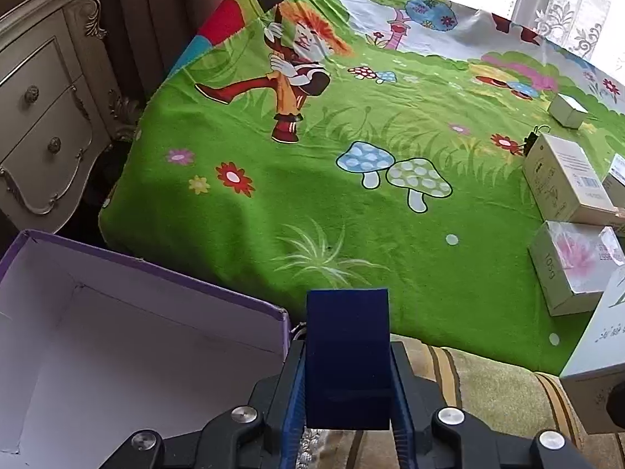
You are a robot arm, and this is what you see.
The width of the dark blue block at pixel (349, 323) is 3 cm.
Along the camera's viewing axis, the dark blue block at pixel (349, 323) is 11 cm out.
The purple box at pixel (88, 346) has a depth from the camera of 28 cm.
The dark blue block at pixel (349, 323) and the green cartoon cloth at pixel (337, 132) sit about 25 cm from each other.
